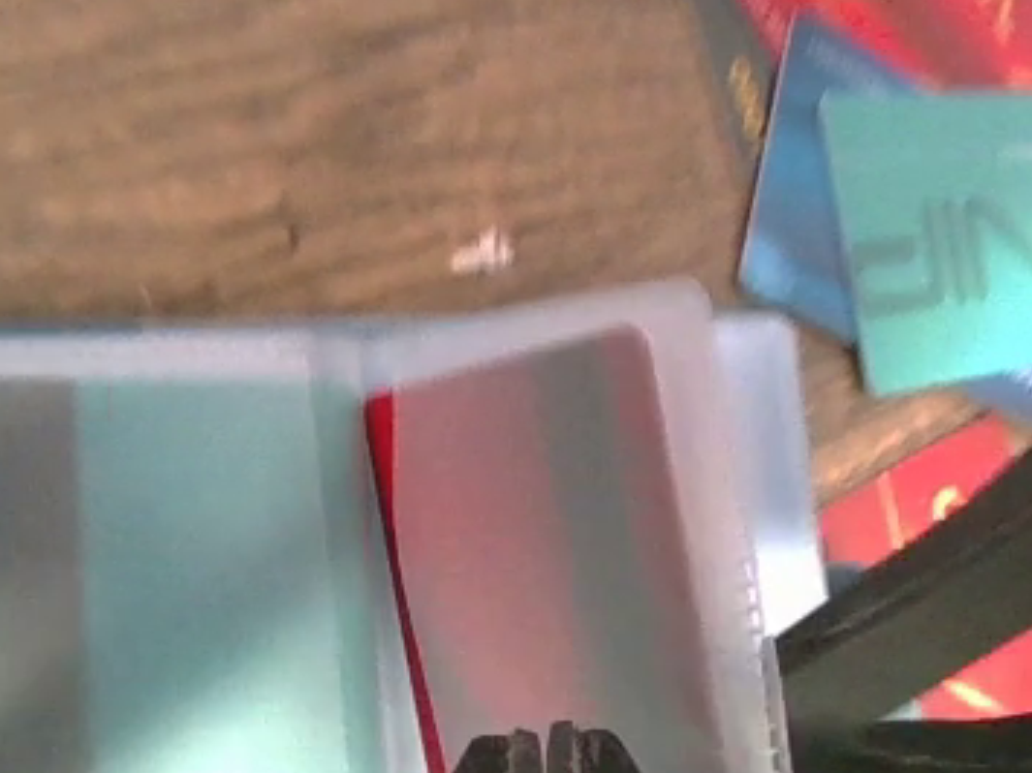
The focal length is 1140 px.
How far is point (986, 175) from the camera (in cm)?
22.0
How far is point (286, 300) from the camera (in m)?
0.15
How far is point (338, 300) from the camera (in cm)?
15.1
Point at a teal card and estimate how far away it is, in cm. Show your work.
Location: (981, 201)
Edges: (964, 95), (1010, 367)
Size in the image = sqrt((1010 - 964)^2 + (367 - 95)^2) = 276 px
Real size ≈ 5.3 cm
Depth = focal length * real size / size in the image = 1140 * 5.3 / 276 = 21.9 cm
